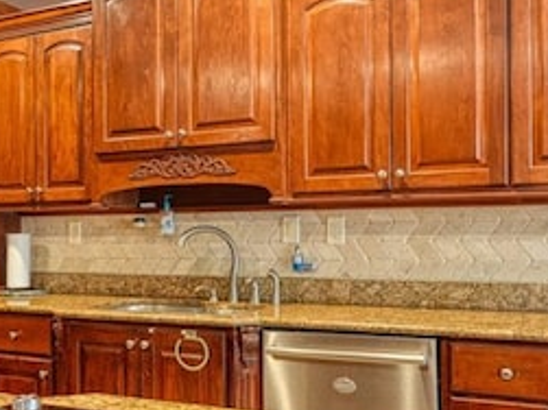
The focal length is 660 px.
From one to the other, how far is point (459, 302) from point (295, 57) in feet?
4.05

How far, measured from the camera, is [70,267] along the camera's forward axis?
11.8ft

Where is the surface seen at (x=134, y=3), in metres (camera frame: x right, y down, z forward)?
(-0.65, -0.93, 3.04)

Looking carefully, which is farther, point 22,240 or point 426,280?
point 22,240

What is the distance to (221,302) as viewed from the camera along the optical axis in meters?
3.16

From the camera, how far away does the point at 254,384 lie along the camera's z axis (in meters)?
2.48

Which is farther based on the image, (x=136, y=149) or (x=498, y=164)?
(x=136, y=149)

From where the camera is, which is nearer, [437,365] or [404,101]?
[437,365]

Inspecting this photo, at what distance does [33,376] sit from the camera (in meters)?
2.87

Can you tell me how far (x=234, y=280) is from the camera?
308 centimetres

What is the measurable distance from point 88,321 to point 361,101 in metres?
1.47

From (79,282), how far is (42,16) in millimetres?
1414

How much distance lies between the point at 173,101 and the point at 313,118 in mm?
642

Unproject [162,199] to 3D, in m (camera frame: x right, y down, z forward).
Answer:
(-0.58, -0.02, 3.37)

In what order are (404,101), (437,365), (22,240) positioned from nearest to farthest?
(437,365)
(404,101)
(22,240)

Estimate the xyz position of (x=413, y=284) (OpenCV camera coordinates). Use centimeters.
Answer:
(60, 35, 292)

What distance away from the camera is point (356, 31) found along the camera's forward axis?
2742 mm

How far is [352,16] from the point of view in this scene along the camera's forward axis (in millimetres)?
2754

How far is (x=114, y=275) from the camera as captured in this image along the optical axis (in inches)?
137

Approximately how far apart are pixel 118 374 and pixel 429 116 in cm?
163

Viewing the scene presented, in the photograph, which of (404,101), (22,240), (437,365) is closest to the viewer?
(437,365)

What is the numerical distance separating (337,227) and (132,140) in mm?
1027

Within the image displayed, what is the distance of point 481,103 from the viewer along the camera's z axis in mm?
2567
